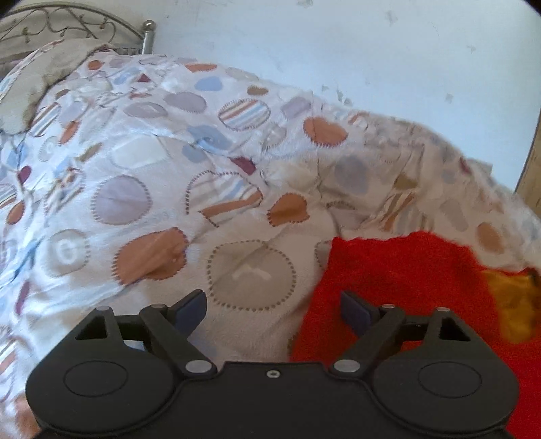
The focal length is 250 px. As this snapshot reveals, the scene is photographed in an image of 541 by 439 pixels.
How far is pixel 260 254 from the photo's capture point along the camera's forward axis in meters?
0.21

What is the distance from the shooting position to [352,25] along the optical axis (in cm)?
84.4

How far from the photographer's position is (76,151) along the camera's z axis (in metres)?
0.24

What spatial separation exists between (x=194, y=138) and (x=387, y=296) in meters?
0.27

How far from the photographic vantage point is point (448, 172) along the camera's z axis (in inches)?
13.73

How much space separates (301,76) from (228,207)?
1.11 metres

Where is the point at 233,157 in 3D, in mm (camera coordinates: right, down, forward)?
(-49, -93, 301)

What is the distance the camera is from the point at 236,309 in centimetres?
16.6

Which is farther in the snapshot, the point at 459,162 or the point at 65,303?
the point at 459,162

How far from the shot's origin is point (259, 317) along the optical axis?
0.17 metres

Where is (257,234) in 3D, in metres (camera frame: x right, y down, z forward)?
(-0.014, 0.001, 0.224)

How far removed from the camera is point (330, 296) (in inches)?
6.27

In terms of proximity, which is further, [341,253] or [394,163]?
[394,163]

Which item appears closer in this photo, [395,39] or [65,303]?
[65,303]

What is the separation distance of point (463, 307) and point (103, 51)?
0.86 meters

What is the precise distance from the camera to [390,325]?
0.08 metres

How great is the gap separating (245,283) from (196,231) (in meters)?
0.06

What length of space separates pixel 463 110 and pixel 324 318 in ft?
4.36

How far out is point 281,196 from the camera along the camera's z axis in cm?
27.1

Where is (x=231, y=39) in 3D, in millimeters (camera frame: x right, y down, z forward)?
(-223, -1016, 1024)

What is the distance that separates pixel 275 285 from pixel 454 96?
1.30 meters

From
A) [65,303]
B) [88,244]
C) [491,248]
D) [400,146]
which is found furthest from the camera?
[400,146]

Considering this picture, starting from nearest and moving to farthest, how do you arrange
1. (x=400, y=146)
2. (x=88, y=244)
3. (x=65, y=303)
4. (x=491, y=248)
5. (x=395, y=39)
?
(x=65, y=303), (x=88, y=244), (x=491, y=248), (x=400, y=146), (x=395, y=39)
